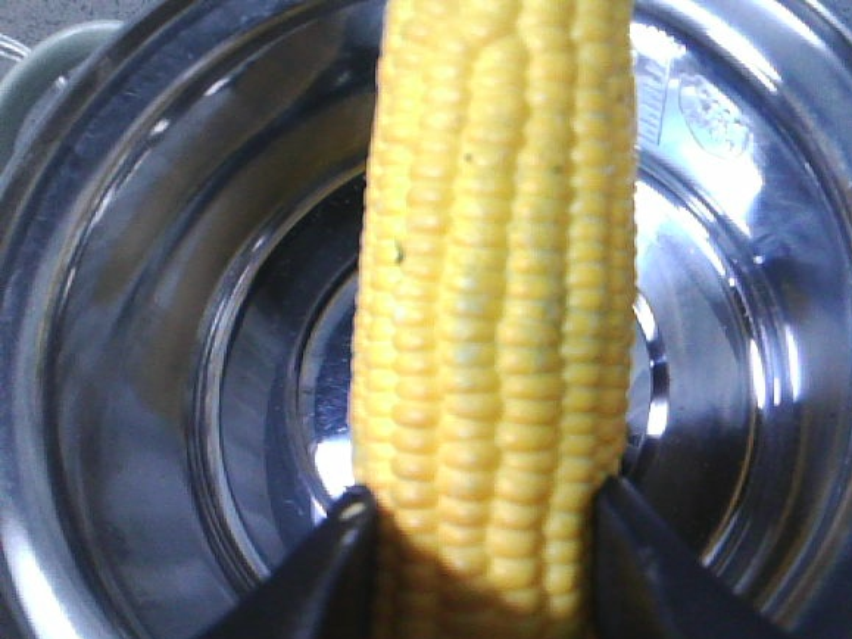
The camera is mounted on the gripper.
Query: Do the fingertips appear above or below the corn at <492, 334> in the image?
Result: Below
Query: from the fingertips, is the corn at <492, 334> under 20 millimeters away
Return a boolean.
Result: False
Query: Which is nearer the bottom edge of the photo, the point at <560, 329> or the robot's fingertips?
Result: The robot's fingertips
